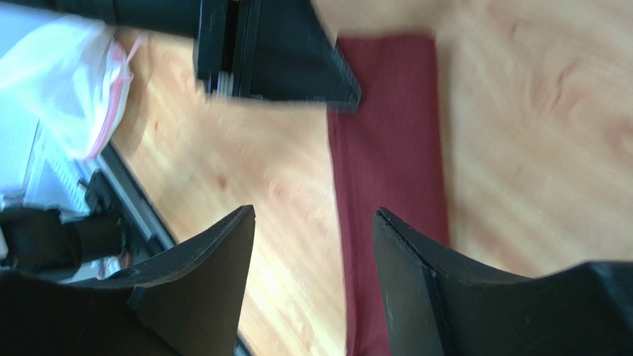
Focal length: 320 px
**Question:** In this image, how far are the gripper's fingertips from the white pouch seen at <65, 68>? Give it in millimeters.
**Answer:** Distance is 390 millimeters.

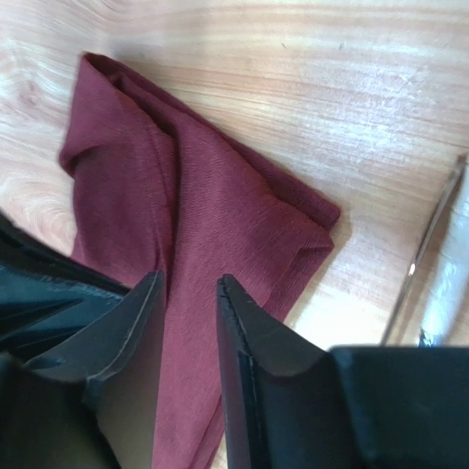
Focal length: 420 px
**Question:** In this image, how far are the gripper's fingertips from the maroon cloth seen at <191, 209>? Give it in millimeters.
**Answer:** Distance is 73 millimeters.

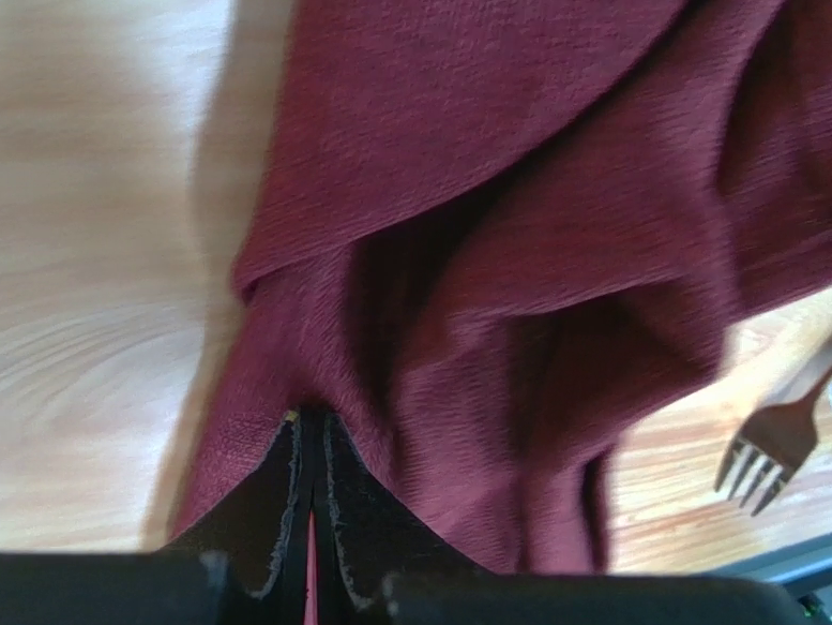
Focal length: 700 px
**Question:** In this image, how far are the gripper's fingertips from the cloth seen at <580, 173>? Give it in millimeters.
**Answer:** Distance is 76 millimeters.

